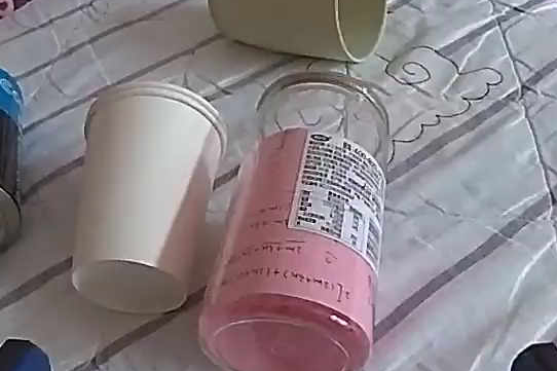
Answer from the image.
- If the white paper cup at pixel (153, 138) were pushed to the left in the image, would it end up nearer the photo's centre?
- no
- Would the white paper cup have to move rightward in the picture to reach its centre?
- yes
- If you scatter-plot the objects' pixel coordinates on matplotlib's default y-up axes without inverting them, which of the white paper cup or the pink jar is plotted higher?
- the pink jar
